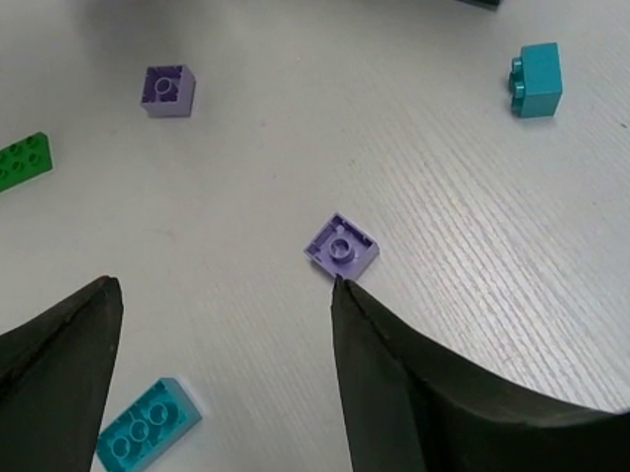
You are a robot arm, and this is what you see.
What's the remaining forward stroke to the cyan lego at (153,424)? Give it in mm. Reply in plain English.
=> The cyan lego at (153,424) lies ahead of the gripper tips, along the gripper axis, by 48 mm.
Along the gripper's forward direction, how far do the fingertips have left to the small green cube at (22,161)? Give it in mm. Reply in plain English.
=> The remaining forward travel before the fingers are even with the small green cube at (22,161) is 248 mm.
Operator question: is the small green cube at (22,161) on the right of the gripper? Yes or no?
=> no
Which side would I find the cyan lego at (153,424) on relative to my fingers, left or right? Reply in plain English.
=> Horizontally, the cyan lego at (153,424) is offset from the gripper to the left.
